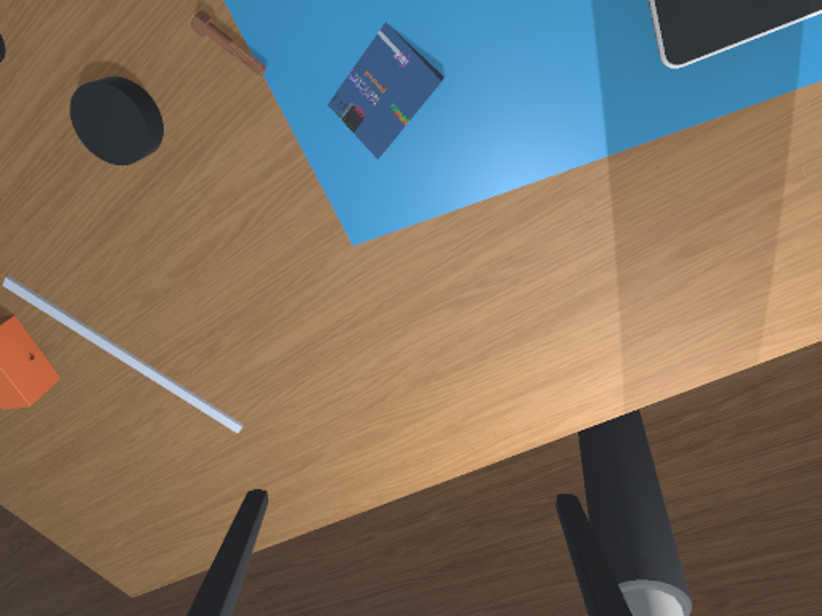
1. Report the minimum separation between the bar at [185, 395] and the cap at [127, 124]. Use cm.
18.4cm
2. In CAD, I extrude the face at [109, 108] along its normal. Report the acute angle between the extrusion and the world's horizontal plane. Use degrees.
90 deg
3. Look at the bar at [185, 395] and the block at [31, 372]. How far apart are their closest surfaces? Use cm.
3.0cm
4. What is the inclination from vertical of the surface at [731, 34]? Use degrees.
89 deg
